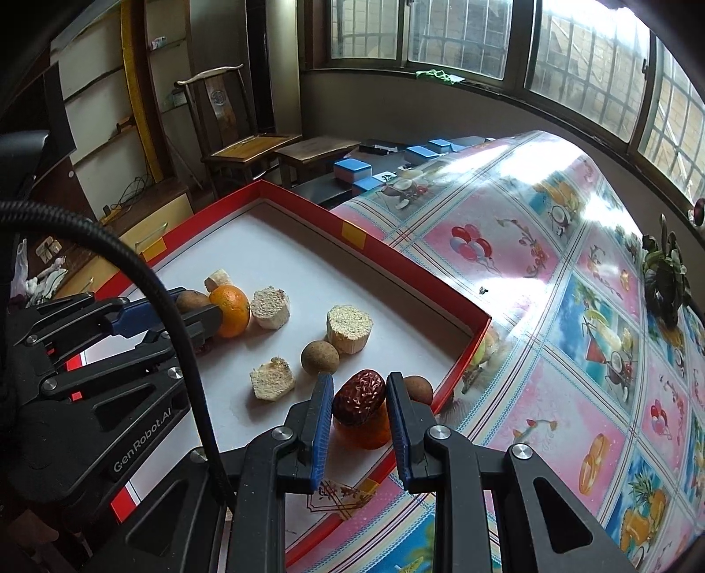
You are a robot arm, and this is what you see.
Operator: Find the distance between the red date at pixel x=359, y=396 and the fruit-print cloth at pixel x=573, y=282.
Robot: The distance is about 28 cm.
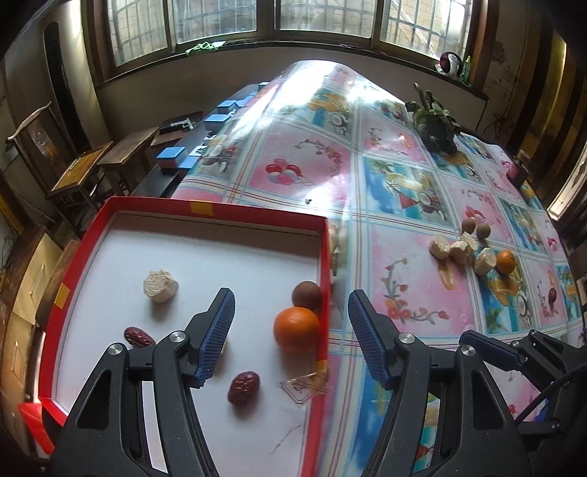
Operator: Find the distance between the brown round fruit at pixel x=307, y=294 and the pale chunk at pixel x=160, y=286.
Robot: The distance is about 12 cm.
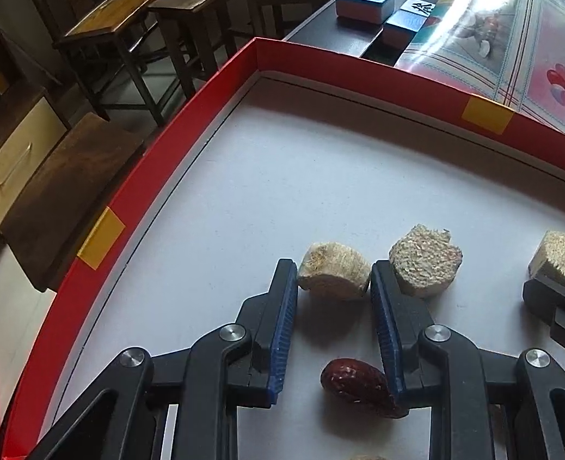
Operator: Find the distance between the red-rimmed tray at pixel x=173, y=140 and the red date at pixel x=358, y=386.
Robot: The distance is about 13 cm.
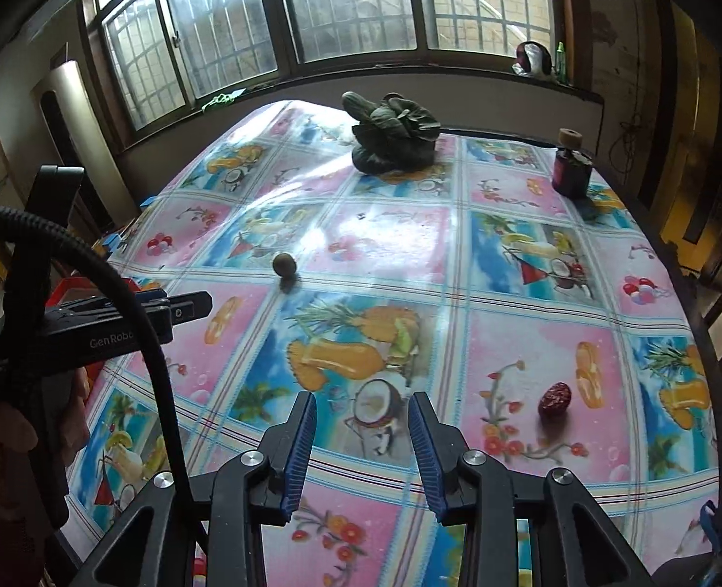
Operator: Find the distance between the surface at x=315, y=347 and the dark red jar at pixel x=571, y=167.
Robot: The distance is about 39 cm.
